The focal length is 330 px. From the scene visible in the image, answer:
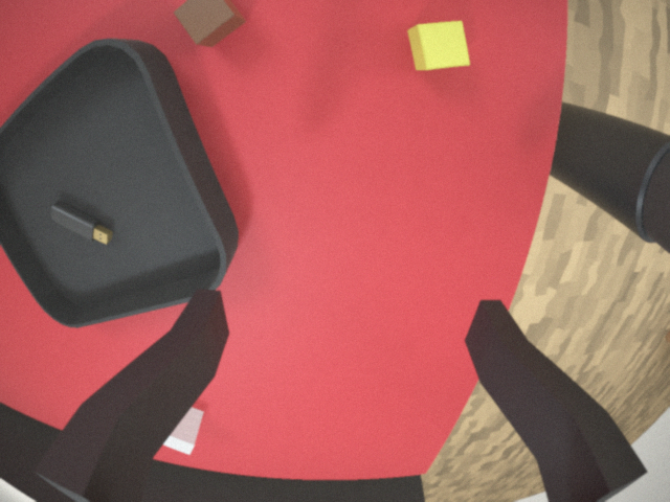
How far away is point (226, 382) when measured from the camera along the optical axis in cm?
27.1

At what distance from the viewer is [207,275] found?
0.201m

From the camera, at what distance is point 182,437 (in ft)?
0.870

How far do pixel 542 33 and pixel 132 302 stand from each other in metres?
0.318

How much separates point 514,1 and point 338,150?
0.442 ft

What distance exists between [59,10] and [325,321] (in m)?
0.288

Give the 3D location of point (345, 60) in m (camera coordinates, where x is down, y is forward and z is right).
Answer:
(-0.096, 0.144, 0.006)

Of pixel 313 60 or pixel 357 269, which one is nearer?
pixel 313 60

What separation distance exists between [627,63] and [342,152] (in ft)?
4.051

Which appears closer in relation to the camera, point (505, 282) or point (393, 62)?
point (393, 62)

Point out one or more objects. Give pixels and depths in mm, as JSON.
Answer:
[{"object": "block", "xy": [439, 45], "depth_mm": 121}, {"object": "tray", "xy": [116, 181], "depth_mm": 170}, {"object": "cube", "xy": [208, 20], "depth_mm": 113}, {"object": "plug", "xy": [80, 222], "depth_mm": 172}]

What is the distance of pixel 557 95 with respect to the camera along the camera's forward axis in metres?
0.147

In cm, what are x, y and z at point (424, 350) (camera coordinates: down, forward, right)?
(8.1, 24.9, 7.3)

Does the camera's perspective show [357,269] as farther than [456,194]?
Yes

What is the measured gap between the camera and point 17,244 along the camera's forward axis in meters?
0.179

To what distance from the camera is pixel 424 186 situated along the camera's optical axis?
18.0 centimetres

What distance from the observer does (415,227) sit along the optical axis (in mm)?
193

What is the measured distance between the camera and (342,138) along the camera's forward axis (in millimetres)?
166
